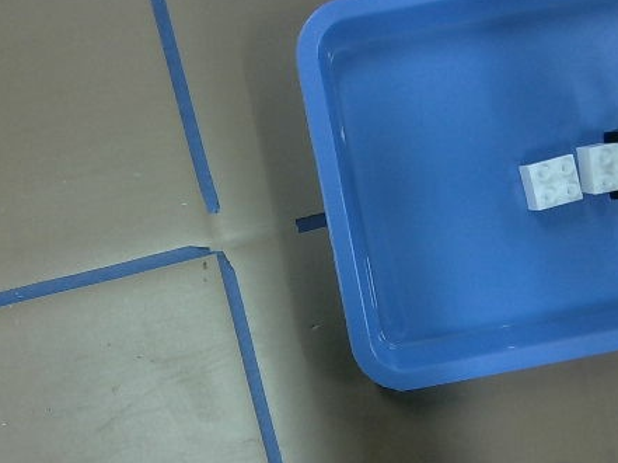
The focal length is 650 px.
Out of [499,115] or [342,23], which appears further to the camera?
[499,115]

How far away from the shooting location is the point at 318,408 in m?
0.474

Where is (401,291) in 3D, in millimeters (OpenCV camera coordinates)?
(67, 43, 469)

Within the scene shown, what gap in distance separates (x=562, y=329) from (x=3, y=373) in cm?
40.2

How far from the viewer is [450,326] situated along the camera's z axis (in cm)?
47.1

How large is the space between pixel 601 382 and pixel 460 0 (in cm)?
29.0

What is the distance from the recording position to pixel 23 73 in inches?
17.99

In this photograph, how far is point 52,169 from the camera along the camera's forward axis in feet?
1.513

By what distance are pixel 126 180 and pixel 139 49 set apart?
0.301ft

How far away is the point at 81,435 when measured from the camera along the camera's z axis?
0.473 m

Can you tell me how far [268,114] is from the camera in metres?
0.462

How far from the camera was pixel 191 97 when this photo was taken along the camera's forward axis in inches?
18.13

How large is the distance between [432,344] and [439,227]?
8.4 cm

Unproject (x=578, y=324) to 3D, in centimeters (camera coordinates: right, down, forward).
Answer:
(19.0, 6.6, 45.9)

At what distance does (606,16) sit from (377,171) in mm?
193

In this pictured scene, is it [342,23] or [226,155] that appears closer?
[342,23]

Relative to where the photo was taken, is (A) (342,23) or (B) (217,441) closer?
(A) (342,23)

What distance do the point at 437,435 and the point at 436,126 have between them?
0.737 ft

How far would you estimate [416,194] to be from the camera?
0.465 meters

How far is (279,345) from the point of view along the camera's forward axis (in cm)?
47.1

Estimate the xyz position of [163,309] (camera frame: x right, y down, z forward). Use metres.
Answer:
(-0.105, 0.056, 0.468)
